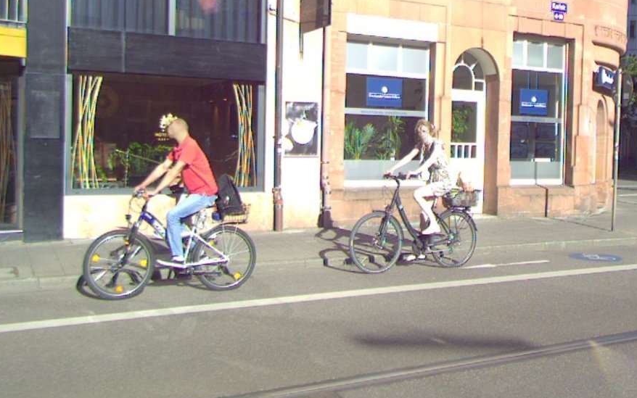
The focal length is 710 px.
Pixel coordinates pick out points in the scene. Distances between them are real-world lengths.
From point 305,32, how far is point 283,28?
0.37 meters

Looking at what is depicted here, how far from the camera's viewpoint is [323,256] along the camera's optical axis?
9.19 metres

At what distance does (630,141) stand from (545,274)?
5612 centimetres

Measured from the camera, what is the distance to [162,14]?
1094 centimetres

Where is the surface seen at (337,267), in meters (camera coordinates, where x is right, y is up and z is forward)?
(0.24, -0.78, 8.64)

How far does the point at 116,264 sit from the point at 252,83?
471 cm

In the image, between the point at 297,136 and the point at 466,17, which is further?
the point at 466,17

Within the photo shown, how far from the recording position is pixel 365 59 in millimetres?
12335

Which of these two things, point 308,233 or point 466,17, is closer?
point 308,233

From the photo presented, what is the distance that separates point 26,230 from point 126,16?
3216 mm

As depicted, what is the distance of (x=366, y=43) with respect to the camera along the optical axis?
1233 cm

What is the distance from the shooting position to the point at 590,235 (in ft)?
36.4

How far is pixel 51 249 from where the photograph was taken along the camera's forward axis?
9117 mm

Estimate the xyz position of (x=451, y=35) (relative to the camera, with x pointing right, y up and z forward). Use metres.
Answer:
(2.43, 2.86, 12.67)

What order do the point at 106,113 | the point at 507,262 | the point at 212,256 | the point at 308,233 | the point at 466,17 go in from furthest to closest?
the point at 106,113 > the point at 466,17 > the point at 308,233 > the point at 507,262 > the point at 212,256

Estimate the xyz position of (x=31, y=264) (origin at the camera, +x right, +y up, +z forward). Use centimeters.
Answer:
(-309, -67, 824)

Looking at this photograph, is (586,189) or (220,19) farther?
(586,189)

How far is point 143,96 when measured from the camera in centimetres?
1437

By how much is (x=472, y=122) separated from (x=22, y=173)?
25.9 feet

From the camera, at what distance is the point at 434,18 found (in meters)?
12.5

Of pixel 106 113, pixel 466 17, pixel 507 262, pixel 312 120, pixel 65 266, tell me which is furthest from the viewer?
pixel 106 113

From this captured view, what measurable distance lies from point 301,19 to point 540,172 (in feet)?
19.7

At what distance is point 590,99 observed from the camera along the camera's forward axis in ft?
48.2
